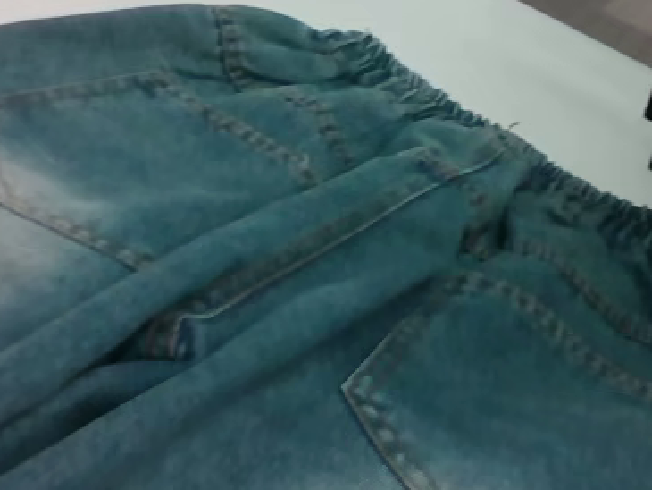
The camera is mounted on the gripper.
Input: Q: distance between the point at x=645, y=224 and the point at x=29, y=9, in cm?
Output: 31.1 cm.
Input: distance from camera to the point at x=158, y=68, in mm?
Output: 506 mm.
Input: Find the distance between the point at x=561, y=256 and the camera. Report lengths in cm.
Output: 47.7 cm.
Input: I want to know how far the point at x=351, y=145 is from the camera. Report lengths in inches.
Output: 19.9 in.
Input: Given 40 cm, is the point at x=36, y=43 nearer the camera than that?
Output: Nope.
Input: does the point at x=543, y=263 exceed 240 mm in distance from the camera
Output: Yep.
